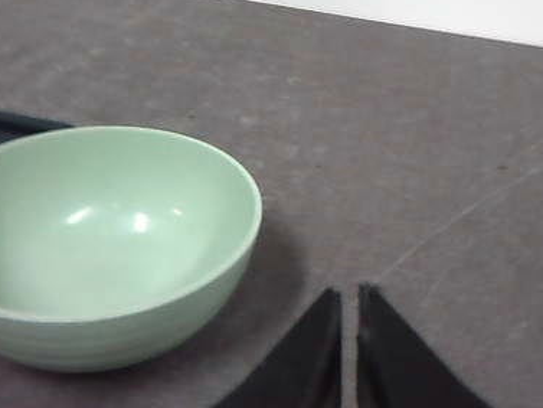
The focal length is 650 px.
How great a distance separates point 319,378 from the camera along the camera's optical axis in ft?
0.300

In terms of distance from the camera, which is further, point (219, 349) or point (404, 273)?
point (404, 273)

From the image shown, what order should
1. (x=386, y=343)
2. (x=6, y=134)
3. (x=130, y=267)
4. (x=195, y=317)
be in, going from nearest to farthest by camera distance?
(x=386, y=343) → (x=195, y=317) → (x=130, y=267) → (x=6, y=134)

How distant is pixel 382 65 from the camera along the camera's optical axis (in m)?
0.586

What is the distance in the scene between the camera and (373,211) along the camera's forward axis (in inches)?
15.47

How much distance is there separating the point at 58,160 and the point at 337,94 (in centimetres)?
25.3

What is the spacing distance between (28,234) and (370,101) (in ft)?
0.932

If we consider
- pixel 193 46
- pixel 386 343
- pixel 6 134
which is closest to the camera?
pixel 386 343

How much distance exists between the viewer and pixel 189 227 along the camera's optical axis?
0.350 meters

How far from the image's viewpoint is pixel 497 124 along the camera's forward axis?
50.0 centimetres

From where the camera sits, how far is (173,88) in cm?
51.3

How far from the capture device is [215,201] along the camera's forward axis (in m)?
0.333

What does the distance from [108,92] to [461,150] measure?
0.266 m

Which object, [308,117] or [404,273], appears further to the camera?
[308,117]

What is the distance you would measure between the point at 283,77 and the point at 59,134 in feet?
0.815

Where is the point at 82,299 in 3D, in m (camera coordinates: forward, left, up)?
(0.326, 0.088, -0.044)

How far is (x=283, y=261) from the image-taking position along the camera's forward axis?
1.156 ft

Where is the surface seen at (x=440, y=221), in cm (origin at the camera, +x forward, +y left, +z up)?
(38.7, -10.2, -1.1)

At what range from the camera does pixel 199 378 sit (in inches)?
11.32

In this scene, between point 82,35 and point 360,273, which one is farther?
point 82,35

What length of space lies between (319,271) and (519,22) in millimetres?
445

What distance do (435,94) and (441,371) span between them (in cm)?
47.9

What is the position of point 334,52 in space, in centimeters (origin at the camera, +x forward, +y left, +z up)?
(60.5, -5.9, 14.3)
